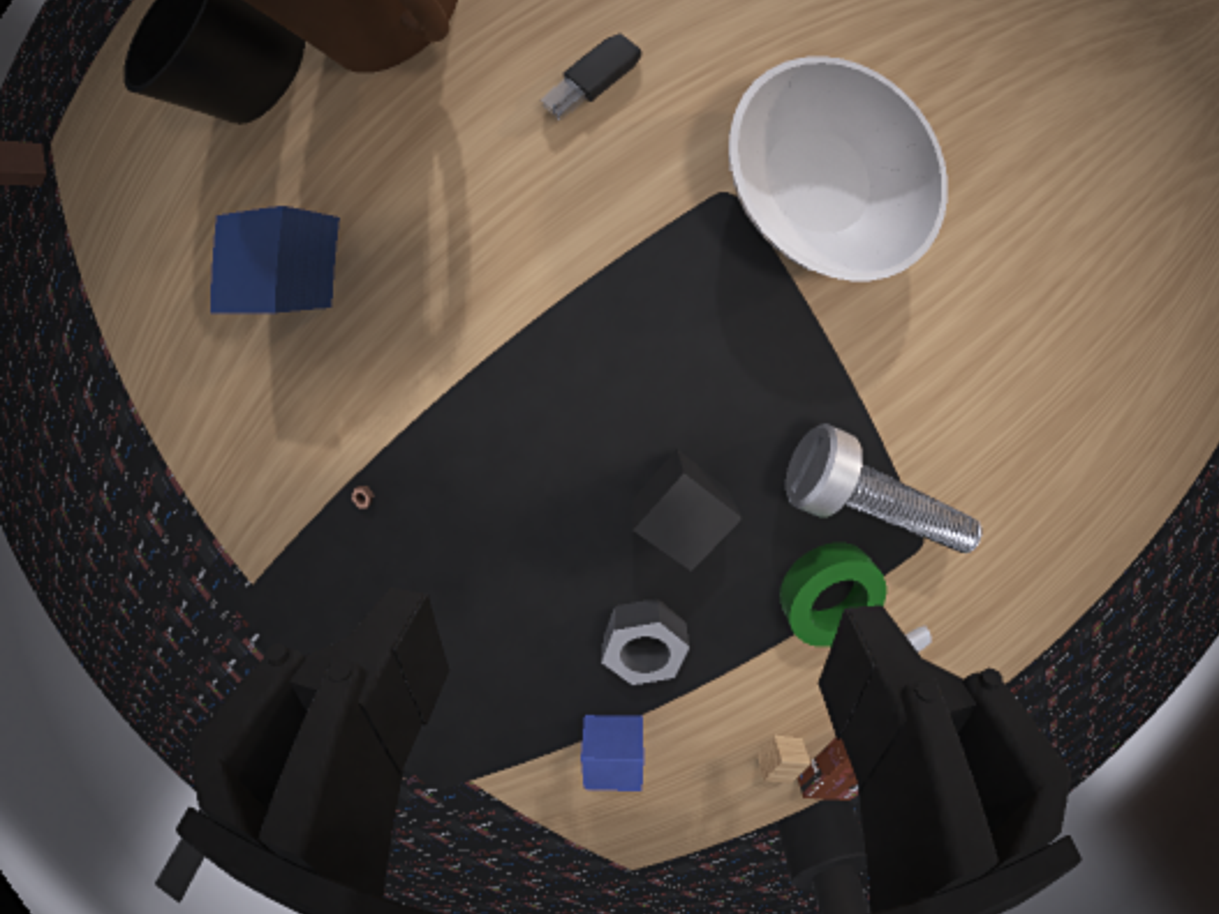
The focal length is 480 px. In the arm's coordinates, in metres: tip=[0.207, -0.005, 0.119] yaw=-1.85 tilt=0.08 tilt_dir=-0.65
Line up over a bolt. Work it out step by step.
Bolt: pixel (870, 491)
Going straight down, the gripper lands at: (633, 460)
Gap right in the picture ≈ 0.103 m
Gap up in the picture ≈ -0.003 m
Picture right, in the arm's axes = (cos(yaw), sin(yaw)) = (cos(-1.85), sin(-1.85)) = (-0.276, -0.961)
Picture up, in the arm's axes = (-sin(yaw), cos(yaw)) = (0.961, -0.276)
Move = gap right × picture right + gap up × picture up = 0.103 × (-0.276, -0.961) + (-0.003) × (0.961, -0.276) = (-0.031, -0.098) m
Goal = tip + move = (0.207, -0.005) + (-0.031, -0.098) = (0.176, -0.103) m
Distance to move = √((-0.031)² + (-0.098)²) = 0.103 m
Lined up before moving (within 0.02 m)? 0.103 ≥ 0.02, so no
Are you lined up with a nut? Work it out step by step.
Nut: pixel (653, 655)
Going straight down, the gripper lands at: (633, 460)
Gap right in the picture ≈ 0.013 m
Gap up in the picture ≈ -0.106 m
Picture right, in the arm's axes = (cos(yaw), sin(yaw)) = (cos(-1.85), sin(-1.85)) = (-0.276, -0.961)
Picture up, in the arm's axes = (-sin(yaw), cos(yaw)) = (0.961, -0.276)
Move = gap right × picture right + gap up × picture up = 0.013 × (-0.276, -0.961) + (-0.106) × (0.961, -0.276) = (-0.105, 0.017) m
Goal = tip + move = (0.207, -0.005) + (-0.105, 0.017) = (0.102, 0.012) m
Distance to move = √((-0.105)² + 0.017²) = 0.106 m
Lined up (within 0.02 m)? 0.106 ≥ 0.02, so no
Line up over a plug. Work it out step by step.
Plug: pixel (593, 75)
Going straight down, the gripper lands at: (633, 460)
Gap right in the picture ≈ -0.022 m
Gap up in the picture ≈ 0.166 m
Picture right, in the arm's axes = (cos(yaw), sin(yaw)) = (cos(-1.85), sin(-1.85)) = (-0.276, -0.961)
Picture up, in the arm's axes = (-sin(yaw), cos(yaw)) = (0.961, -0.276)
Move = gap right × picture right + gap up × picture up = -0.022 × (-0.276, -0.961) + 0.166 × (0.961, -0.276) = (0.166, -0.025) m
Goal = tip + move = (0.207, -0.005) + (0.166, -0.025) = (0.373, -0.030) m
Distance to move = √(0.166² + (-0.025)²) = 0.168 m
Lined up before moving (within 0.02 m)? 0.168 ≥ 0.02, so no
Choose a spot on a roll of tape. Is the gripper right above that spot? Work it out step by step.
Roll of tape: pixel (817, 577)
Going straight down, the gripper lands at: (633, 460)
Gap right in the picture ≈ 0.088 m
Gap up in the picture ≈ -0.051 m
Picture right, in the arm's axes = (cos(yaw), sin(yaw)) = (cos(-1.85), sin(-1.85)) = (-0.276, -0.961)
Picture up, in the arm's axes = (-sin(yaw), cos(yaw)) = (0.961, -0.276)
Move = gap right × picture right + gap up × picture up = 0.088 × (-0.276, -0.961) + (-0.051) × (0.961, -0.276) = (-0.073, -0.070) m
Goal = tip + move = (0.207, -0.005) + (-0.073, -0.070) = (0.134, -0.075) m
Distance to move = √((-0.073)² + (-0.070)²) = 0.101 m
Lined up (within 0.02 m)? 0.101 ≥ 0.02, so no
